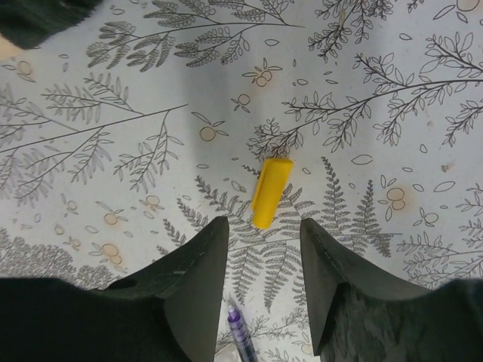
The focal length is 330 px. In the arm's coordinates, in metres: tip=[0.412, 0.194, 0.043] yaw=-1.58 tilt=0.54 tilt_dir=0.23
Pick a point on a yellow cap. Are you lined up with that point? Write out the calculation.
Yellow cap: pixel (277, 167)
Where the gripper would land: (272, 199)
Error right in the picture ≈ 0.003 m
Error up in the picture ≈ 0.018 m
Picture right, in the arm's axes = (cos(yaw), sin(yaw)) = (cos(-1.58), sin(-1.58)) = (-0.009, -1.000)
Picture up, in the arm's axes = (-sin(yaw), cos(yaw)) = (1.000, -0.009)
Move = error right · picture right + error up · picture up = 0.003 · (-0.009, -1.000) + 0.018 · (1.000, -0.009) = (0.018, -0.003) m
Target = tip + move = (0.412, 0.194) + (0.018, -0.003) = (0.430, 0.191) m
Length of the move = √(0.018² + (-0.003)²) = 0.018 m
Lined up (within 0.02 m)? 0.018 < 0.02, so yes
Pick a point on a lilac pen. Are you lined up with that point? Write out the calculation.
Lilac pen: pixel (235, 316)
Where the gripper would land: (272, 199)
Error right in the picture ≈ -0.025 m
Error up in the picture ≈ -0.086 m
Picture right, in the arm's axes = (cos(yaw), sin(yaw)) = (cos(-1.58), sin(-1.58)) = (-0.009, -1.000)
Picture up, in the arm's axes = (-sin(yaw), cos(yaw)) = (1.000, -0.009)
Move = error right · picture right + error up · picture up = -0.025 · (-0.009, -1.000) + (-0.086) · (1.000, -0.009) = (-0.086, 0.026) m
Target = tip + move = (0.412, 0.194) + (-0.086, 0.026) = (0.326, 0.220) m
Length of the move = √((-0.086)² + 0.026²) = 0.090 m
Lined up (within 0.02 m)? 0.090 ≥ 0.02, so no
